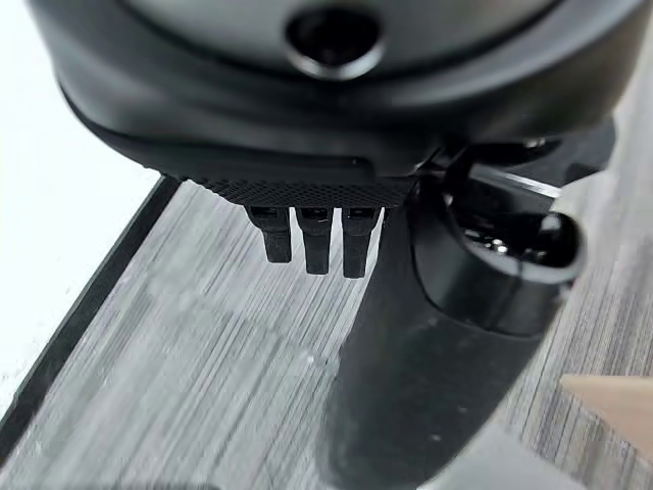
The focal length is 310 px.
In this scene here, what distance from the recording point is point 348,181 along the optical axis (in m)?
0.06

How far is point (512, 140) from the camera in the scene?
0.05 metres

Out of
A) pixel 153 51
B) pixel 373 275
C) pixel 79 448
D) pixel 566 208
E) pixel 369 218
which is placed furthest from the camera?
pixel 566 208

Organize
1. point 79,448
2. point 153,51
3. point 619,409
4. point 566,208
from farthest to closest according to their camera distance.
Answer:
point 566,208 → point 79,448 → point 619,409 → point 153,51

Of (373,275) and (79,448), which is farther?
(79,448)

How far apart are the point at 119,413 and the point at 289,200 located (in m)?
0.61

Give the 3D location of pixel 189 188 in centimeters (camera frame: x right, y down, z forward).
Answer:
(-29.4, -13.3, 60.5)

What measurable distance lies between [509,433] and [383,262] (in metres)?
0.58

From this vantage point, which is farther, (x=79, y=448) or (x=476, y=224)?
(x=79, y=448)

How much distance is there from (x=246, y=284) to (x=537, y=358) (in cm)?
52.3

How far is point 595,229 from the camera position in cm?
59.8

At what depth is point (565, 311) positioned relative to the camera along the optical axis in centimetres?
55.8

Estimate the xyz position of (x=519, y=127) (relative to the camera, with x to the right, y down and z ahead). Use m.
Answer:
(0.029, -0.021, 0.051)

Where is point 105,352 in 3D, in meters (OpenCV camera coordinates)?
(-0.400, 0.163, 0.531)

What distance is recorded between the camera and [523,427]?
508 millimetres

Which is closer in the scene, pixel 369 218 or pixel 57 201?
pixel 369 218

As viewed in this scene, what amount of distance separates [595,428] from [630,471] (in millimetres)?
82

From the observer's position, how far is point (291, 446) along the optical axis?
49.9 centimetres

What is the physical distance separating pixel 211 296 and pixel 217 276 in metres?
0.04

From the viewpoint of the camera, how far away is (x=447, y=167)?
60 mm

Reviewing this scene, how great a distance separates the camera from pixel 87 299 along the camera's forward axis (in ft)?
1.77

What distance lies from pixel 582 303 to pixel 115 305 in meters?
0.83

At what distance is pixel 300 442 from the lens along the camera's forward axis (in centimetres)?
50.1
